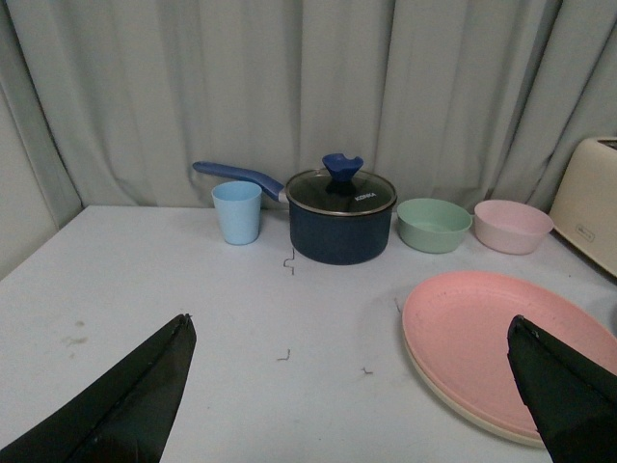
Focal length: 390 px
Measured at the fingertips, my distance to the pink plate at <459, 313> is 0.413m.
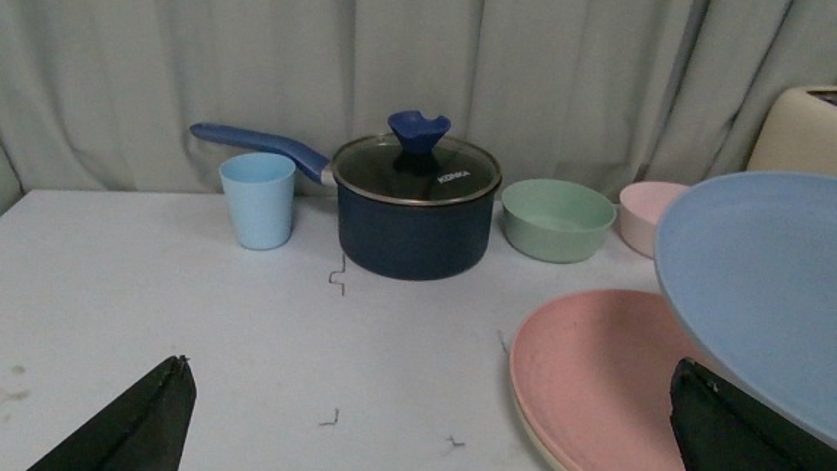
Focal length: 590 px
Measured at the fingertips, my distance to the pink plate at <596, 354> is 0.413m.
